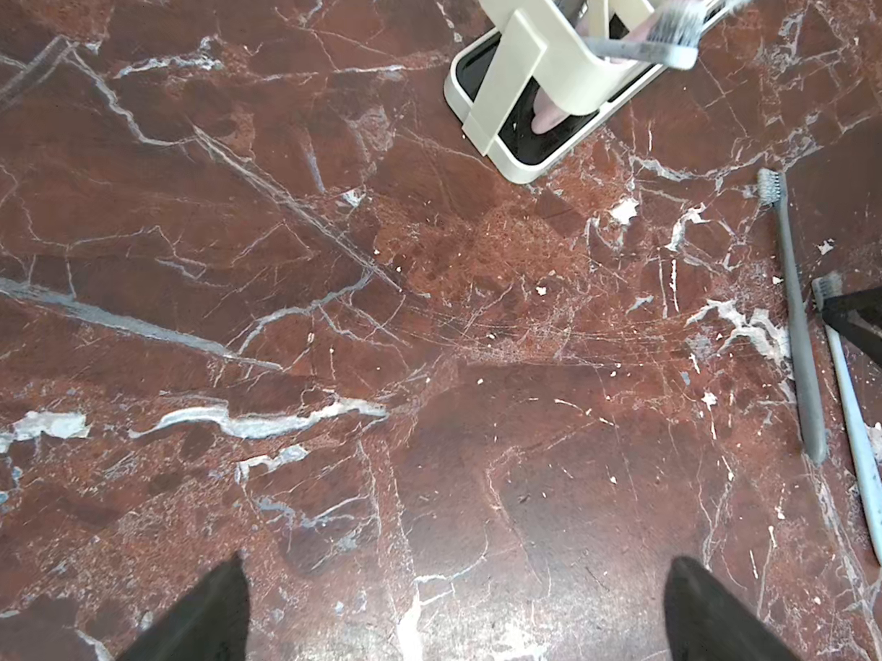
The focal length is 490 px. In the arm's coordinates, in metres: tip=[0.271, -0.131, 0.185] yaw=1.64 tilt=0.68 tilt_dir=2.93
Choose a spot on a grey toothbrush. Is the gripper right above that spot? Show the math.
Grey toothbrush: pixel (768, 180)
Going straight down, the gripper lands at: (385, 468)
Offset right in the image: about 0.260 m
Offset up in the image: about 0.173 m
Image right, in the arm's axes = (cos(yaw), sin(yaw)) = (cos(1.64), sin(1.64)) = (-0.069, 0.998)
Image up, in the arm's axes = (-sin(yaw), cos(yaw)) = (-0.998, -0.069)
Move = offset right * image right + offset up * image up = 0.260 * (-0.069, 0.998) + 0.173 * (-0.998, -0.069) = (-0.191, 0.248) m
New position = tip + move = (0.271, -0.131) + (-0.191, 0.248) = (0.080, 0.117) m
Distance to move = sqrt((-0.191)^2 + 0.248^2) = 0.313 m
Lined up (within 0.02 m)? 0.313 >= 0.02, so no
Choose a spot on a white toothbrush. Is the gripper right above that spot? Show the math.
White toothbrush: pixel (831, 283)
Going straight down, the gripper lands at: (385, 468)
Offset right in the image: about 0.311 m
Offset up in the image: about 0.109 m
Image right, in the arm's axes = (cos(yaw), sin(yaw)) = (cos(1.64), sin(1.64)) = (-0.069, 0.998)
Image up, in the arm's axes = (-sin(yaw), cos(yaw)) = (-0.998, -0.069)
Move = offset right * image right + offset up * image up = 0.311 * (-0.069, 0.998) + 0.109 * (-0.998, -0.069) = (-0.130, 0.303) m
New position = tip + move = (0.271, -0.131) + (-0.130, 0.303) = (0.141, 0.172) m
Distance to move = sqrt((-0.130)^2 + 0.303^2) = 0.330 m
Lined up (within 0.02 m)? 0.330 >= 0.02, so no
